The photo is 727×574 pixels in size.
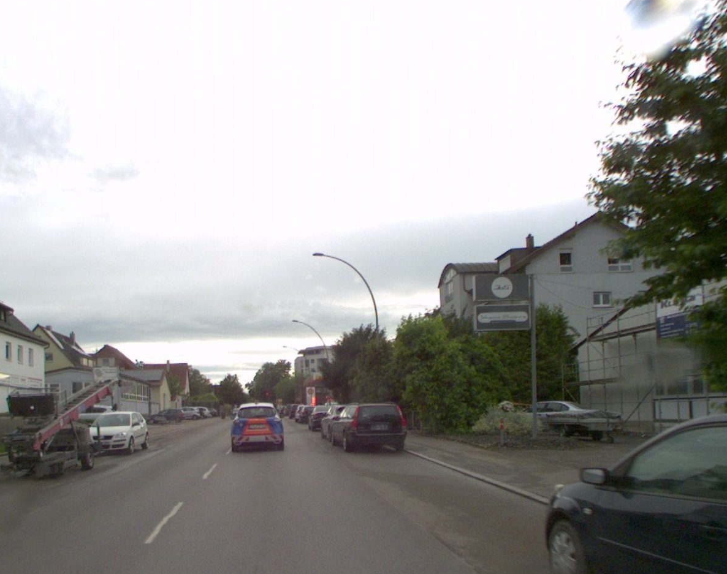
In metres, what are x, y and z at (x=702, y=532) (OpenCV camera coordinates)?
(1.82, 1.34, 3.41)

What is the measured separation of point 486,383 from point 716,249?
1675cm

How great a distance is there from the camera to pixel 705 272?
323 inches

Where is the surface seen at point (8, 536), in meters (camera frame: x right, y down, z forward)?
(-4.33, 2.95, 6.25)

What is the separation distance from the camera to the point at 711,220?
25.4 ft

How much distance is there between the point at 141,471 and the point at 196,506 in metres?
5.97

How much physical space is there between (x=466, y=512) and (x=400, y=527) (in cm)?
143

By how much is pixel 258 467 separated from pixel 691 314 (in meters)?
8.65

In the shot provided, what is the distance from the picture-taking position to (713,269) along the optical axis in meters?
8.48

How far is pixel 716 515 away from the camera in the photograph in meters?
3.31

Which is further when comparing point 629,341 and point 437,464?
point 629,341

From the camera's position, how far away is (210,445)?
21.3 metres

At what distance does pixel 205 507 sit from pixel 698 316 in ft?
24.6

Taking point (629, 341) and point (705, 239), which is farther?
point (629, 341)

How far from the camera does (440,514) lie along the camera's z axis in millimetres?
7589

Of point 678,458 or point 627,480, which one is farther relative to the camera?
point 627,480

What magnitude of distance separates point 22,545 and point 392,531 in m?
4.20

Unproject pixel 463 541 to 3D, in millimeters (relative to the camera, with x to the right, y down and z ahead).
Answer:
(1031, 2638, 6138)

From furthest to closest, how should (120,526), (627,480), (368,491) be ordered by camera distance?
(368,491) > (120,526) > (627,480)

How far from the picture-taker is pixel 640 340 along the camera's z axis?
93.5ft

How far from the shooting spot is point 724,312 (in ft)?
25.2

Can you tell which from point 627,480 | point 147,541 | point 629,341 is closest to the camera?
point 627,480

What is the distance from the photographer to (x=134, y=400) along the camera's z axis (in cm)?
5616
